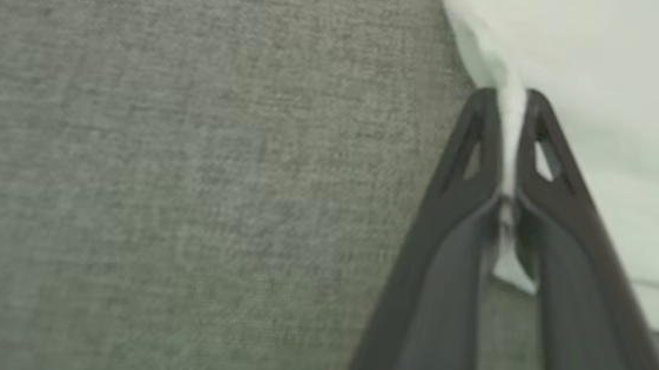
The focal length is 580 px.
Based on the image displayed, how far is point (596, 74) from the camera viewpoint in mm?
107

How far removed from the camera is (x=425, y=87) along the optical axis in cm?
10.8

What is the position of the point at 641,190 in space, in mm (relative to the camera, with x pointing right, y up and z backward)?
(59, -2, -102)

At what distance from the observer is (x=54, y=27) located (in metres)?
0.116

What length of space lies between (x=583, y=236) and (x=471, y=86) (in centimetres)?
4.5

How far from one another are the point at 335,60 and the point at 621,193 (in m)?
0.061

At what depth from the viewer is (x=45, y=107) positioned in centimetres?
11.2

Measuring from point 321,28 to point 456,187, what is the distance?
48 mm

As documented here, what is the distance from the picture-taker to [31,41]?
0.116m

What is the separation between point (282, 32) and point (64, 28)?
1.51 inches

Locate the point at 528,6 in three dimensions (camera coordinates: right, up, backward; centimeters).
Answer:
(4.0, 3.7, -11.2)

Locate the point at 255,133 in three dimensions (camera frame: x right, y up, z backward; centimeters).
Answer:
(-1.3, 0.9, -10.8)

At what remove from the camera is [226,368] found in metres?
0.100

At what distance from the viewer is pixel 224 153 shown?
4.24 inches

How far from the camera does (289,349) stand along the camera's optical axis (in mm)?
100

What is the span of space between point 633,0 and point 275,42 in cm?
7.7

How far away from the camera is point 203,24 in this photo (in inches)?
4.51

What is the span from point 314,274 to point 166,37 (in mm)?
52
